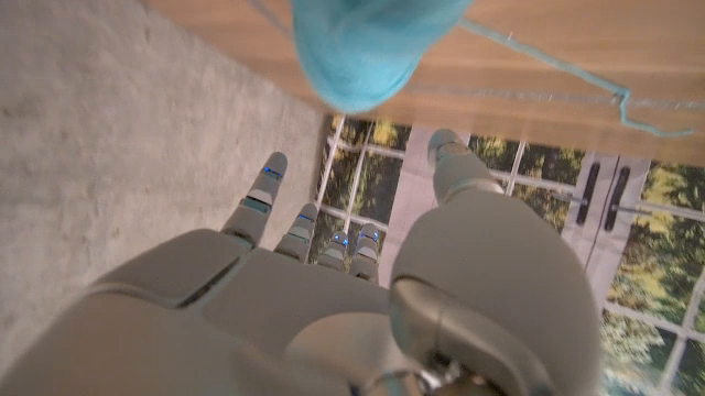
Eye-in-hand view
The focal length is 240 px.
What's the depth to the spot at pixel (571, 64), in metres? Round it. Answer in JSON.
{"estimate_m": 0.27}
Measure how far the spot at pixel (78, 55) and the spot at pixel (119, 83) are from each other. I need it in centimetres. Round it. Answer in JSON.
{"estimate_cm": 5}
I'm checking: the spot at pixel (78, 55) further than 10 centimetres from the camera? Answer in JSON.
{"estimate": true}
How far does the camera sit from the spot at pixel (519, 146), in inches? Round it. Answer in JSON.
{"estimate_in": 23}
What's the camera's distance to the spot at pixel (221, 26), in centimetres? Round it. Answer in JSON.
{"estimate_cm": 39}
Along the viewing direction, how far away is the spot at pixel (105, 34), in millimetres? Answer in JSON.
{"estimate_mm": 349}
